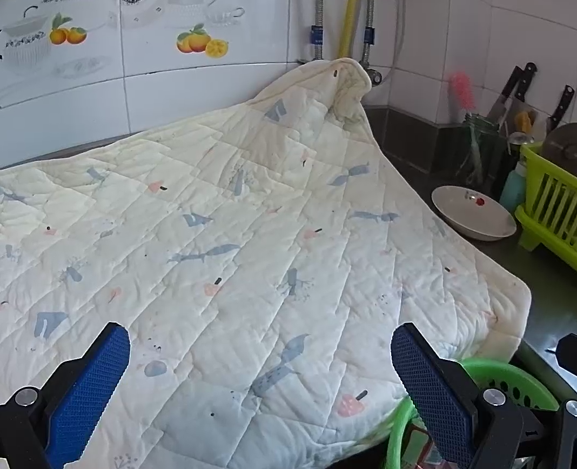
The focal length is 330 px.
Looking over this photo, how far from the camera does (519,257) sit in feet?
1.653

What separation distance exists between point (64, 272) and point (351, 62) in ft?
1.850

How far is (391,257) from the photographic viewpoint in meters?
0.467

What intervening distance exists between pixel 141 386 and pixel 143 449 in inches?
2.66

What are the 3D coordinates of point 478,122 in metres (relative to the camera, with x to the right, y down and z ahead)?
(0.459, -0.261, 0.671)

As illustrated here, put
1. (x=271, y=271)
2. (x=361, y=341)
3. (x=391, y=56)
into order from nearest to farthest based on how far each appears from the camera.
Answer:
(x=361, y=341), (x=271, y=271), (x=391, y=56)

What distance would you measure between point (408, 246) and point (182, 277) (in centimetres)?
33.2

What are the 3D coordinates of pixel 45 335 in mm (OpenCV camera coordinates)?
(-278, 119, 297)

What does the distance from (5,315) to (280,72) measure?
0.650 metres

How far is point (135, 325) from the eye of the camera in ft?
1.104

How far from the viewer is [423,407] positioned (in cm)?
8.8

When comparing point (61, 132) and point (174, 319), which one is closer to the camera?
point (174, 319)

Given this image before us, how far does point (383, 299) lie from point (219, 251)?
0.747 feet

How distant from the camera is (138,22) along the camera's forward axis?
43.8 cm

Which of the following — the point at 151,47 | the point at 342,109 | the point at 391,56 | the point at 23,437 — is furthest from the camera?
the point at 391,56

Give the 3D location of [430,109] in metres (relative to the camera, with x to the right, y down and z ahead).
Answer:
(0.353, -0.302, 0.728)

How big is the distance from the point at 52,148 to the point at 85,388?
1.838 feet

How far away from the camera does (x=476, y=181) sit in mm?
728

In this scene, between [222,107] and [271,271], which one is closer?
[271,271]

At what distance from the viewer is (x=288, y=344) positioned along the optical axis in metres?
0.338

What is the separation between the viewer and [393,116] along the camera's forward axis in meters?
0.802

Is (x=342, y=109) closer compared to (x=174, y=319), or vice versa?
(x=174, y=319)

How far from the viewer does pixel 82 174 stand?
48.2 cm
